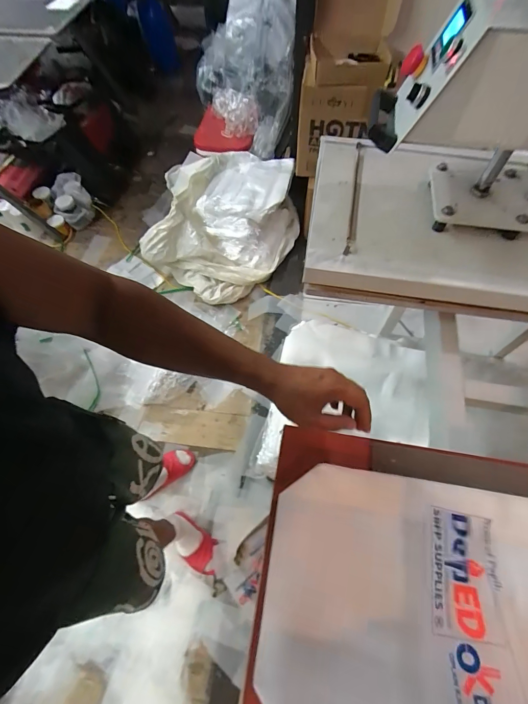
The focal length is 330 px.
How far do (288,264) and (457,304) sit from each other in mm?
1229

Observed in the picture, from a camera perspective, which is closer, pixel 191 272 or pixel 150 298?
pixel 150 298

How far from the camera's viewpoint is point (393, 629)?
38.0 centimetres

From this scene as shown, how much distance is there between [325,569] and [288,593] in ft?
0.179

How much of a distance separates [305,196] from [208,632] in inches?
71.92

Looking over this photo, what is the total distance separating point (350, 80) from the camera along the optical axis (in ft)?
4.068

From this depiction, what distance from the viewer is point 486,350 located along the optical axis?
4.135ft

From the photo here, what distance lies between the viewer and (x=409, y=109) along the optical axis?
1.640ft

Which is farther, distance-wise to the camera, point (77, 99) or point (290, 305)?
point (77, 99)

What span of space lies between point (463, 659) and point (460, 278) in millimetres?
539

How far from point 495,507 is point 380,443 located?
163 millimetres

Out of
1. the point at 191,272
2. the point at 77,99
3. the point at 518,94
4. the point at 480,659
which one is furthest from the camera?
the point at 77,99

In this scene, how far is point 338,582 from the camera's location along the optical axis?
1.361ft

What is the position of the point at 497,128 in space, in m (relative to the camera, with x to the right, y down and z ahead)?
(0.341, -0.325, 0.483)

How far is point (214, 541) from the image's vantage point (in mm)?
1206

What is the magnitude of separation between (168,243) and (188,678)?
1.708m

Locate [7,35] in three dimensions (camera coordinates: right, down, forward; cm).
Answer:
(-106.2, -130.9, 137.1)

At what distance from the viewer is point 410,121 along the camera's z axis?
49.6 cm

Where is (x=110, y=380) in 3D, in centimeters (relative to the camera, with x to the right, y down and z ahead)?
(-73.5, 13.8, 158.7)

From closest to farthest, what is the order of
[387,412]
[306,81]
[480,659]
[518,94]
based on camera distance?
1. [480,659]
2. [518,94]
3. [387,412]
4. [306,81]

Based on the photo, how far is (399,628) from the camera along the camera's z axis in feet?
1.241

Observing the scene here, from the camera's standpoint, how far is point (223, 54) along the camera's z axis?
1874 millimetres

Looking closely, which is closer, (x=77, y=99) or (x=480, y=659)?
(x=480, y=659)
